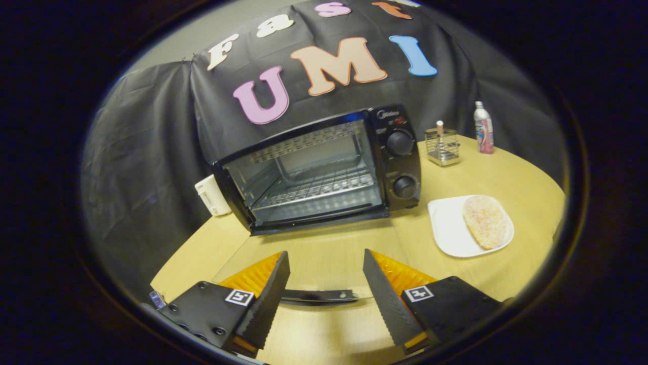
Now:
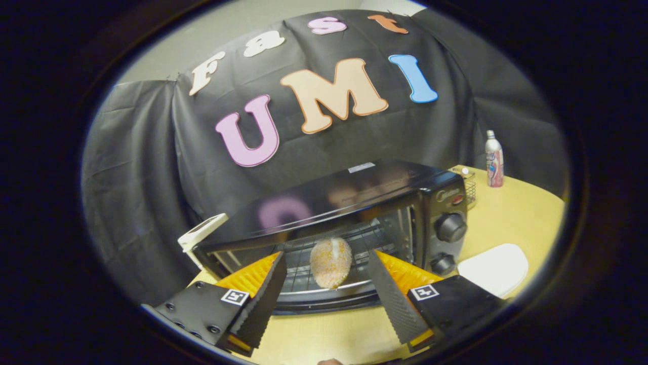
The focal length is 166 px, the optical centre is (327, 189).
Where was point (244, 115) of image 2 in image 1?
[258, 83]
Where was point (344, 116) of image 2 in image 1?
[346, 82]
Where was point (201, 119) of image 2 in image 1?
[219, 88]
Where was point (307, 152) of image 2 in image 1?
[313, 111]
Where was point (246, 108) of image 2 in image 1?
[260, 77]
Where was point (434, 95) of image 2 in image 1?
[433, 71]
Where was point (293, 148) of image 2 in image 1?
[301, 107]
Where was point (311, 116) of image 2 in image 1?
[317, 82]
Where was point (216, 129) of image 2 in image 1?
[234, 94]
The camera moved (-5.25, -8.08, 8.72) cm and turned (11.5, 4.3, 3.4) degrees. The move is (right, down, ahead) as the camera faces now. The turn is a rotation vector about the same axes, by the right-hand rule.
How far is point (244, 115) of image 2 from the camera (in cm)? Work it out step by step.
In image 1: (258, 83)
Lens distortion: too large to triangulate
Estimated depth: about 56.9 cm
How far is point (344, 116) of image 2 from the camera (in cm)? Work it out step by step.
In image 1: (346, 82)
Lens distortion: too large to triangulate
Estimated depth: about 55.4 cm
